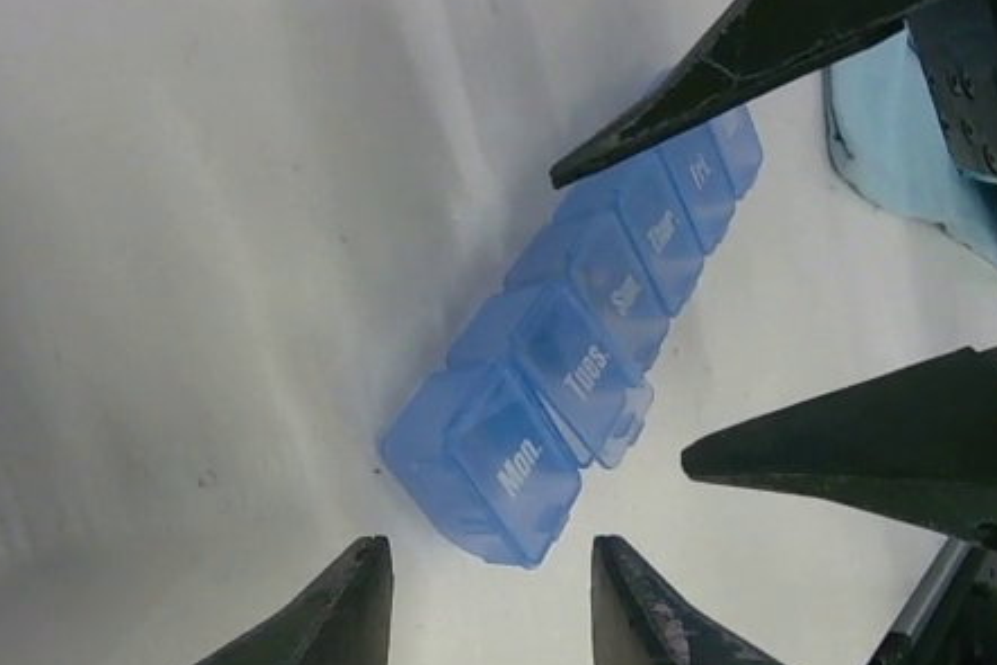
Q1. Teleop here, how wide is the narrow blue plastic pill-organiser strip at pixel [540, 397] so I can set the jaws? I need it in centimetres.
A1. Best guess: 4.2 cm.

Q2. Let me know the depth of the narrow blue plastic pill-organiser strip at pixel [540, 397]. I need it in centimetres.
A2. The camera is 18.7 cm from the narrow blue plastic pill-organiser strip at pixel [540, 397].

